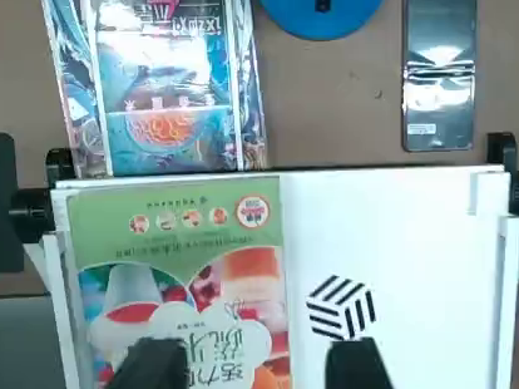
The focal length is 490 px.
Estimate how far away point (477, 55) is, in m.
0.509
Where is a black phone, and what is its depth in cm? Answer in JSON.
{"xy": [439, 28], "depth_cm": 50.0}
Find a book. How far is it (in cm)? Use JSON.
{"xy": [177, 260], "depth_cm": 40.3}
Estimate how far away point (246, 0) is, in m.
0.491
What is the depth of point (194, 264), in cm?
40.7
